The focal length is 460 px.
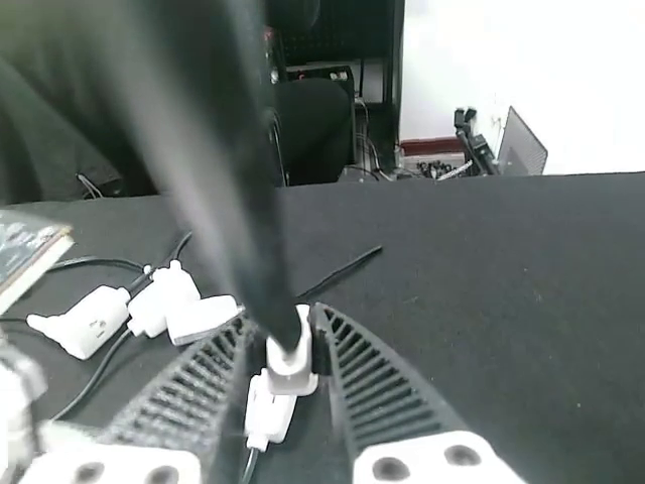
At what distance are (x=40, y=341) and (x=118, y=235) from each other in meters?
0.111

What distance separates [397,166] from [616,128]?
438mm

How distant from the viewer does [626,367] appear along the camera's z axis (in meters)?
0.271

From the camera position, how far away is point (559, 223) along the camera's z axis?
1.152 ft

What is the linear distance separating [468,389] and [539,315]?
7.5 centimetres

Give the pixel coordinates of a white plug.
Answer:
(269, 401)

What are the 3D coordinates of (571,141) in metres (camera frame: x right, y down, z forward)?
(0.334, -0.122, 0.602)

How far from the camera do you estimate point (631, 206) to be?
1.157ft

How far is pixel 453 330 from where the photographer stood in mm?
304

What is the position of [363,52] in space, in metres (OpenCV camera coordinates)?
(0.093, -0.366, 0.922)

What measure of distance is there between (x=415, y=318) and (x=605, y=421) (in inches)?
4.71

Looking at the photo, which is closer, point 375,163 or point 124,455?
point 124,455

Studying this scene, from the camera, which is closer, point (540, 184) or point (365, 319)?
point (365, 319)

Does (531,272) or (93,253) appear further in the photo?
(93,253)

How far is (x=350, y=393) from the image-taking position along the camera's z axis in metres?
0.091

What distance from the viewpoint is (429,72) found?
2.881 ft

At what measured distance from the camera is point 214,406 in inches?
3.39

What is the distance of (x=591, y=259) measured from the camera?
12.75 inches
